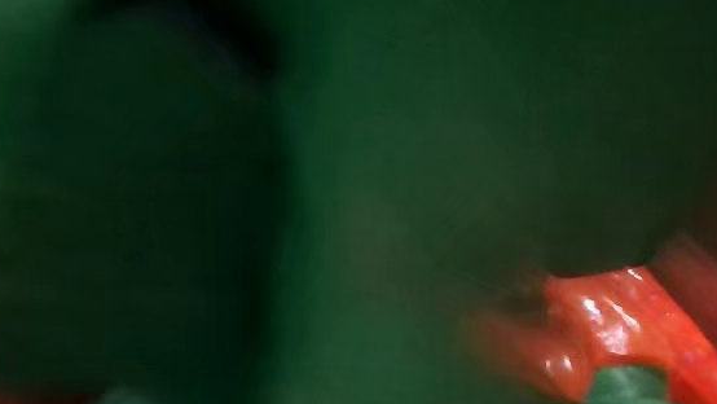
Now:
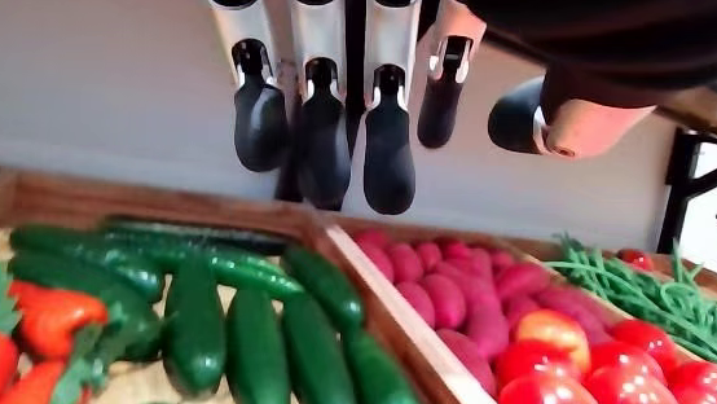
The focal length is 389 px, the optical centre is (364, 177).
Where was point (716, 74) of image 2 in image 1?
moved
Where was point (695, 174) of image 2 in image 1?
out of view
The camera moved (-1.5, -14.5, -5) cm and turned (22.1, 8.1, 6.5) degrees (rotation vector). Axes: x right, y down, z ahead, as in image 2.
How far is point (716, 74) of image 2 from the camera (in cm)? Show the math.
In image 1: it moved, so can't triangulate
Estimated depth: about 9.0 cm
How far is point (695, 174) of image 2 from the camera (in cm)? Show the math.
In image 1: out of view, so can't triangulate
Estimated depth: about 99.6 cm
